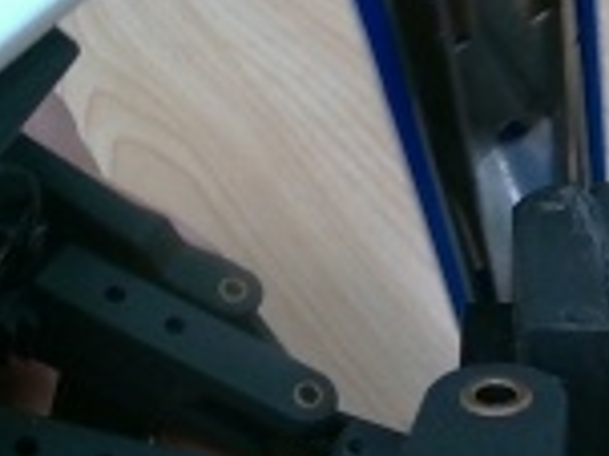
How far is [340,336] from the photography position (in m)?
0.216

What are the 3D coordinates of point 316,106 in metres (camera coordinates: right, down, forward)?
(0.005, -0.037, 0.275)

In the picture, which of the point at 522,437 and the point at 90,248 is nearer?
the point at 522,437

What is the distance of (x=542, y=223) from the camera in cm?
9.2

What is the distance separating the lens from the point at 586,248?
0.086 metres

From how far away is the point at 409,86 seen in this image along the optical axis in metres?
0.095

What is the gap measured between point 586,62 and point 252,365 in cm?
7.6

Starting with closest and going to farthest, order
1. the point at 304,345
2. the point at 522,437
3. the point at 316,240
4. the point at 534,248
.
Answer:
the point at 522,437, the point at 534,248, the point at 304,345, the point at 316,240

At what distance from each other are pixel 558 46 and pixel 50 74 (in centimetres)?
6.0

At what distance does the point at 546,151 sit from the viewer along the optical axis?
0.335ft

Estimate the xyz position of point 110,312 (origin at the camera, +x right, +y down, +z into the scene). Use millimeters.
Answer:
(-28, 13, 142)

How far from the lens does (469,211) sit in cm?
10.7

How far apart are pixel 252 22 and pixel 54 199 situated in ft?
0.598

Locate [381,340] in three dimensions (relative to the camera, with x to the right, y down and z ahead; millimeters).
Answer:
(19, 27, 212)

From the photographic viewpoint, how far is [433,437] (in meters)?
0.066

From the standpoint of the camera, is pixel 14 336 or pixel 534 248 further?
pixel 14 336

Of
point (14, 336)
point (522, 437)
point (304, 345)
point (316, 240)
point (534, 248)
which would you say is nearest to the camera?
point (522, 437)

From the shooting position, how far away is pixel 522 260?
0.086m

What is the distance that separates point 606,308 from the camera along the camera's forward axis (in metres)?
0.076

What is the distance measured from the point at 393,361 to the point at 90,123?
143 millimetres

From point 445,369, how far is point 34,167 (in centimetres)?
10.1

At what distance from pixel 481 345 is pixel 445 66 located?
0.030 m
